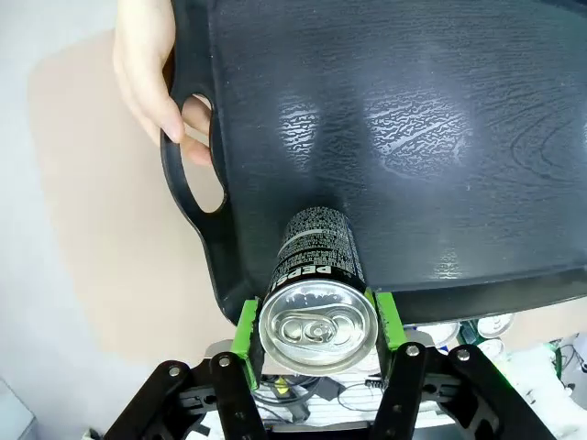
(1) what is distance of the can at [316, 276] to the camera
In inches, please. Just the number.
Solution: 5.1
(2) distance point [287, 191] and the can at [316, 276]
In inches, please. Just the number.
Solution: 5.5
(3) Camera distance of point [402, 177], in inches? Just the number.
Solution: 9.7
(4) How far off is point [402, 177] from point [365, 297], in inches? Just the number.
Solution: 5.9
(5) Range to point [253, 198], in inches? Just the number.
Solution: 10.4
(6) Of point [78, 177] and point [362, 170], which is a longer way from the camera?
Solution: point [78, 177]
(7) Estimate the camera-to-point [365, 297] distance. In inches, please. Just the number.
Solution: 4.9
